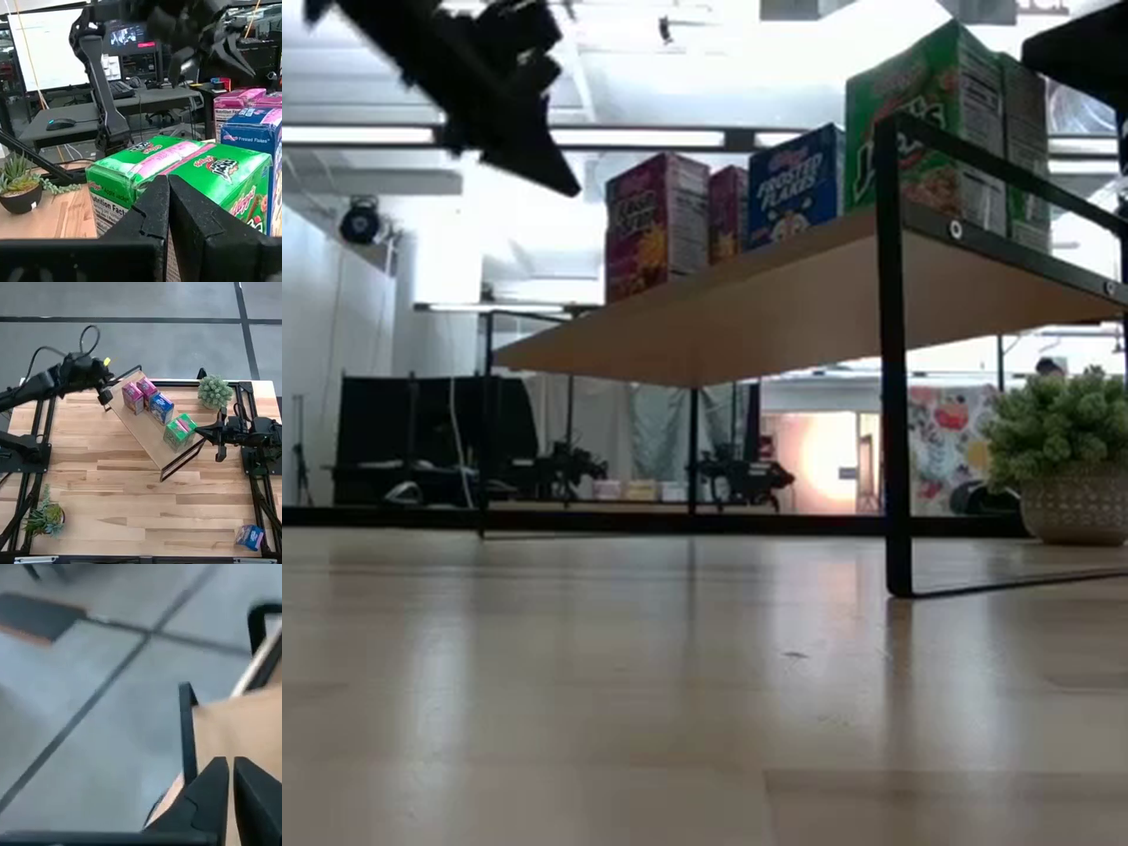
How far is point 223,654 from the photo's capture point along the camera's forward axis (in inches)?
71.38

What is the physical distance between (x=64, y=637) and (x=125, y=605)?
560 mm

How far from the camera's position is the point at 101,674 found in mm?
2170

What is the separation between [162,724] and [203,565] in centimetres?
164.4

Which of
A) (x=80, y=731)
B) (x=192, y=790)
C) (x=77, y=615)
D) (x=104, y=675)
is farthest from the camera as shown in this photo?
(x=77, y=615)

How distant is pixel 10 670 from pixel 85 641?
2.151ft

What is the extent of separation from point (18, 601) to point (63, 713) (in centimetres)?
199.5

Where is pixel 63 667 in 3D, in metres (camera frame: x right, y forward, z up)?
(-0.547, 2.416, 0.270)

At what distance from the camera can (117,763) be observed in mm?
1630

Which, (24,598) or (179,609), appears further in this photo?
(24,598)

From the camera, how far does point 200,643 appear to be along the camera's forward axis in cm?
197.0

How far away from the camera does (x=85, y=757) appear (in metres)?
1.752

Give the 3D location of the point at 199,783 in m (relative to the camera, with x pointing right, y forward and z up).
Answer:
(0.015, 0.079, -0.021)

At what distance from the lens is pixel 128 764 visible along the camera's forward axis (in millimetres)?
1597

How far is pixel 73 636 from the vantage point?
2644mm

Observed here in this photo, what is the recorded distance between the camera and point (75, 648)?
99.54 inches

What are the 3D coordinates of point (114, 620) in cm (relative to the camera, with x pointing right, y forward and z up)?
(-19.4, 257.0, 66.7)

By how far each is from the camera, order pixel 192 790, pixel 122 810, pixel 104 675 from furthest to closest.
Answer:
pixel 104 675, pixel 122 810, pixel 192 790

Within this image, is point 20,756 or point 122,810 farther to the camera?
point 20,756

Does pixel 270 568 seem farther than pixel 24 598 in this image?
No

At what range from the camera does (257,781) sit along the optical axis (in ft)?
0.256

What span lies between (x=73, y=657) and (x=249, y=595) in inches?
53.21

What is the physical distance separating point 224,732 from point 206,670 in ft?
5.144
